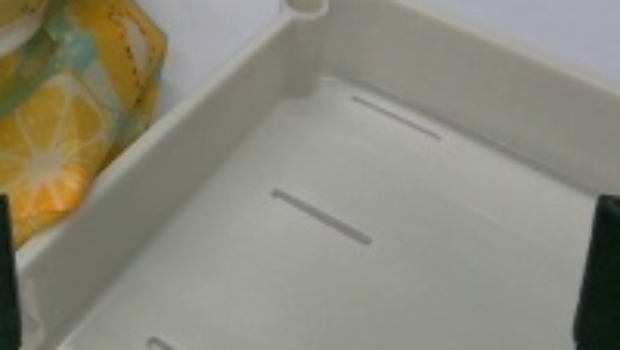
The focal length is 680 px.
> Is the tray seen at (516, 122) at less than 100 mm from the camera?
[A] No [B] Yes
A
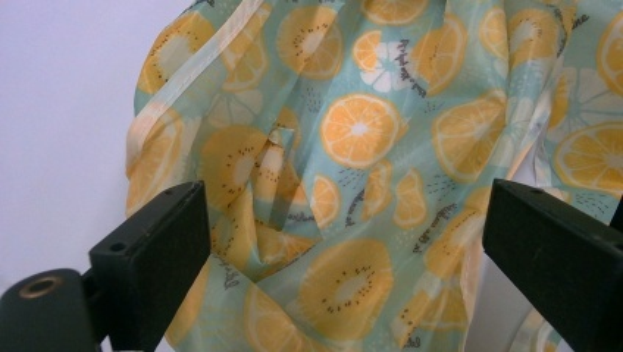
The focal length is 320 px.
> Is the point at (168, 55) at less than 80 mm from the camera?
[A] No [B] Yes
A
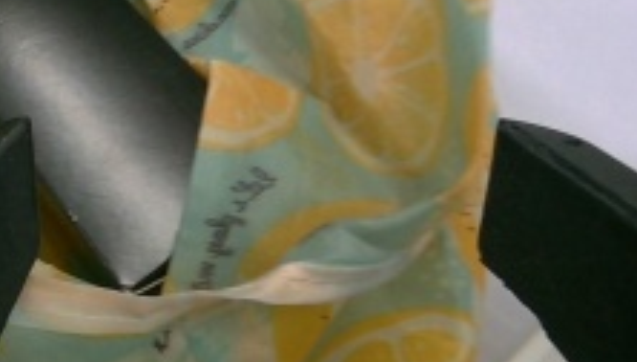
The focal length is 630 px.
> Is the black box seen at (15, 41) at less than 70 mm from the camera?
[A] Yes [B] No
B
